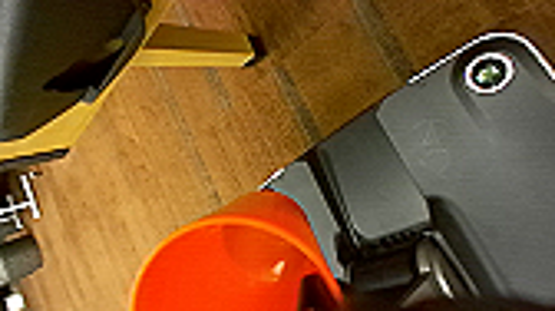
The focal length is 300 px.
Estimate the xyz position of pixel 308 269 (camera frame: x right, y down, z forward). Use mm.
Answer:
(18, 64, 166)

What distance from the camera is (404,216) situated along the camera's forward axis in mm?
550

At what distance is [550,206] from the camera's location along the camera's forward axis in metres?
0.41

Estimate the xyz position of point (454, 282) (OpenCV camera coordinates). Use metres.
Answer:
(0.256, 0.184, 0.430)

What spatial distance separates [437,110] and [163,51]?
0.59m

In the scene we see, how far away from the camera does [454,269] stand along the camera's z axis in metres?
0.45

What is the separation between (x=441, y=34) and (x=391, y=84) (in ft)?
0.51

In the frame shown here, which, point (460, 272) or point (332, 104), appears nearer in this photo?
point (460, 272)

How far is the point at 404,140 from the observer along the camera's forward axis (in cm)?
52.0

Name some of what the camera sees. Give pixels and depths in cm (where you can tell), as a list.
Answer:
- wooden floor [206, 133]: 130.6 cm
- orange bowl [236, 259]

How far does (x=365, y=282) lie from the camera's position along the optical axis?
0.51m

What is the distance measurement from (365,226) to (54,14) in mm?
581

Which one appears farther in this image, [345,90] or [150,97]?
[150,97]

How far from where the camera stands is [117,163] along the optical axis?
1963mm

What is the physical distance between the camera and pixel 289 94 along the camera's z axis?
98.5 centimetres

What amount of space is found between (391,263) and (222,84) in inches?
35.76

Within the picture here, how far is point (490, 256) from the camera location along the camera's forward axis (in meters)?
0.45

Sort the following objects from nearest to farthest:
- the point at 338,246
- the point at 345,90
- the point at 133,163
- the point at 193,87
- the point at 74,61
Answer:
the point at 74,61 → the point at 338,246 → the point at 345,90 → the point at 193,87 → the point at 133,163
